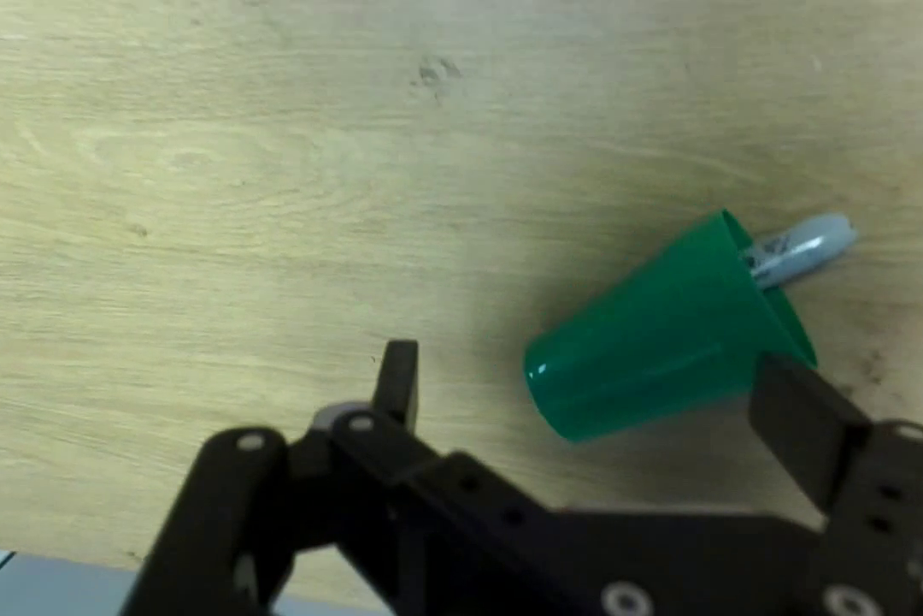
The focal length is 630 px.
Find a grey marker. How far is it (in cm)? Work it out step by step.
Location: (806, 248)
Edge pixels: (792, 227), (812, 272)
Span in the image = √((812 − 792)² + (272 − 227)²) = 49 px
Real span ≈ 2.1 cm
Distance from the camera = focal length × real span / span in the image = 630 × 2.1 / 49 = 27.0 cm
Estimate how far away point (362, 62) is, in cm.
28.2
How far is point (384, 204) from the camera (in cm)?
30.9
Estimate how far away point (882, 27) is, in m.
0.242
